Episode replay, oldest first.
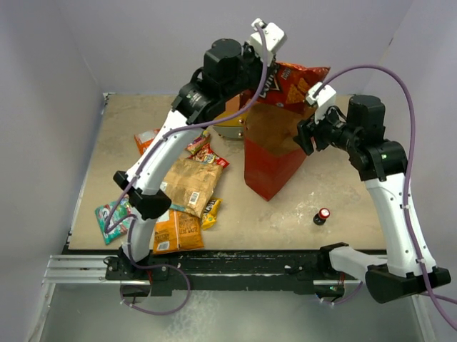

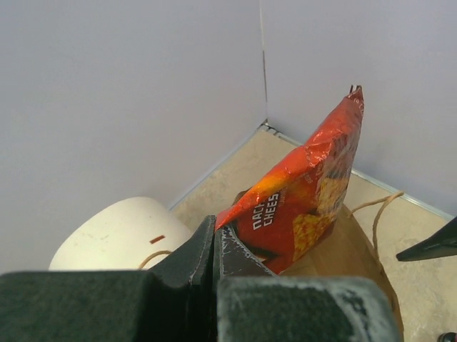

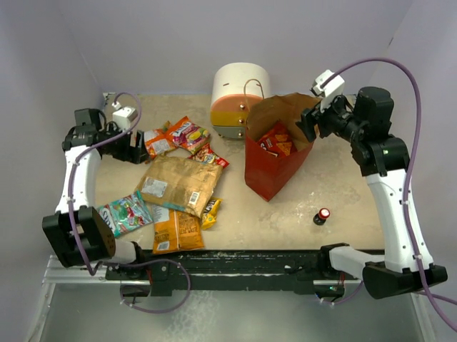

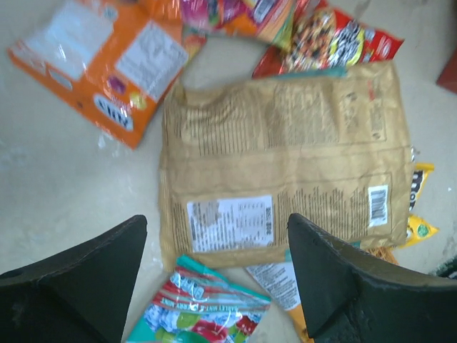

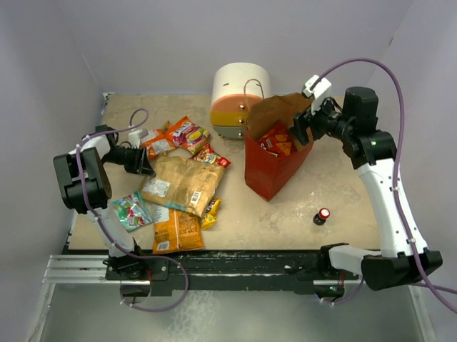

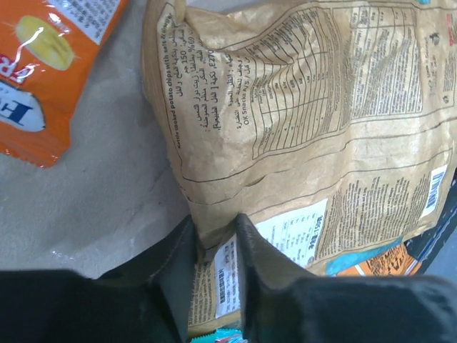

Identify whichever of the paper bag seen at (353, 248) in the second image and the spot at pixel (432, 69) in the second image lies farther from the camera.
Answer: spot at pixel (432, 69) in the second image
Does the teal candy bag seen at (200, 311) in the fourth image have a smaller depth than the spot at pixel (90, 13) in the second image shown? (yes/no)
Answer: Yes.
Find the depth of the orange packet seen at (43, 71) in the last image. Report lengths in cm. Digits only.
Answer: 9.2
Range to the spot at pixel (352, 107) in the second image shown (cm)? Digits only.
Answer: 16.6
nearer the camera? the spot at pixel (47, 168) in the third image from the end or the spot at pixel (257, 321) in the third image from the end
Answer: spot at pixel (47, 168) in the third image from the end
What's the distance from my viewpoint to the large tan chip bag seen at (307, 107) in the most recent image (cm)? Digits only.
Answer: 13.9
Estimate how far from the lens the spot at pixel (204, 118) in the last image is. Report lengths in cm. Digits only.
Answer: 11.2
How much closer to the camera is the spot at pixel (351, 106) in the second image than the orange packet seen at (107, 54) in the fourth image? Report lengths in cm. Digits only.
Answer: 8.9
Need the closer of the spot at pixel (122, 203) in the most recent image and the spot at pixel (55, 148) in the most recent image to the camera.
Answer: spot at pixel (55, 148) in the most recent image
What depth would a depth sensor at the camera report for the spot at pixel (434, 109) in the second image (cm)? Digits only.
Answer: 52.0
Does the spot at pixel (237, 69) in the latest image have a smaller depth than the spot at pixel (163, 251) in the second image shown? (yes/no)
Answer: Yes.
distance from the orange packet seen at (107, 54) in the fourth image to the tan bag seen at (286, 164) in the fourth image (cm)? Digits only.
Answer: 20.4
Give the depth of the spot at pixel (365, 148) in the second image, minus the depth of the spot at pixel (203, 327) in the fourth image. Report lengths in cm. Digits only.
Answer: 39.6
